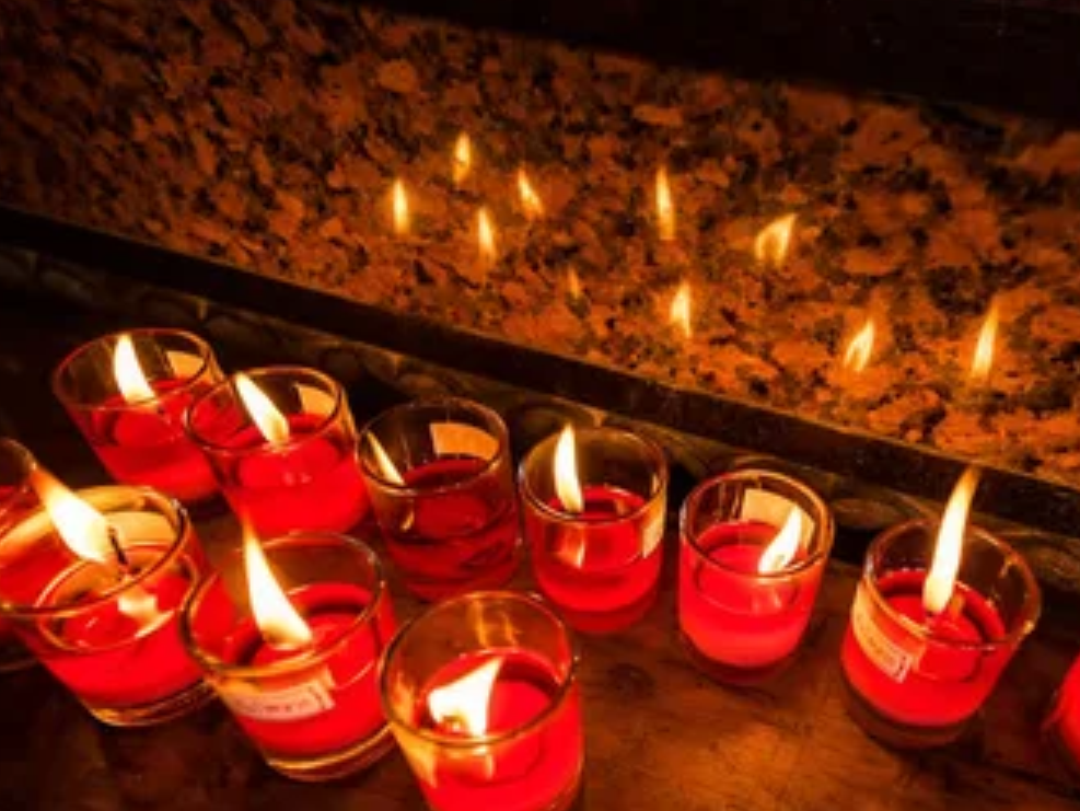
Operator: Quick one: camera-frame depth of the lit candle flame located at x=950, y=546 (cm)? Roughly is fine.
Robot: Looks like 23 centimeters.
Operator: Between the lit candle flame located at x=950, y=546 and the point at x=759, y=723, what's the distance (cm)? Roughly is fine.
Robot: Straight line: 6 centimeters.
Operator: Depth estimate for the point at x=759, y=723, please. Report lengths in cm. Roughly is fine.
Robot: Somewhere near 25 centimeters.
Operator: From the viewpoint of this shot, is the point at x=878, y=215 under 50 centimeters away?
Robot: Yep.
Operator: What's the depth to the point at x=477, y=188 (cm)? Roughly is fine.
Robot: Around 25 centimeters.
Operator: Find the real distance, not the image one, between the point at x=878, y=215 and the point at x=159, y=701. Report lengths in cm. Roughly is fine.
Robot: Roughly 20 centimeters.
